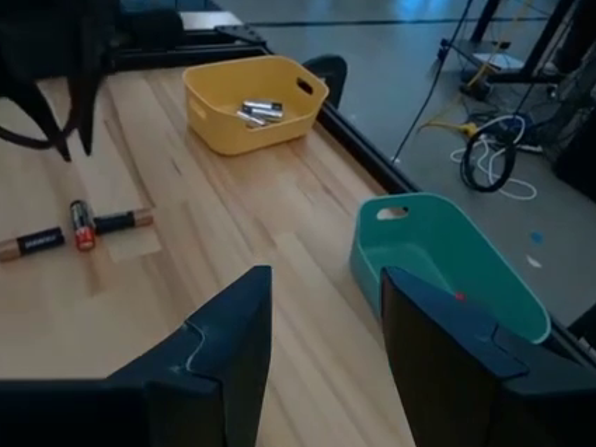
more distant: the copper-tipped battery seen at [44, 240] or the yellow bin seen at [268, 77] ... yellow bin
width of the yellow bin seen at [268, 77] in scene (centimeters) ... 16
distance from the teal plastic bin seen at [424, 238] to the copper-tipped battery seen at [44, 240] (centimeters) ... 33
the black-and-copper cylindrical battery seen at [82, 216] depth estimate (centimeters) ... 38
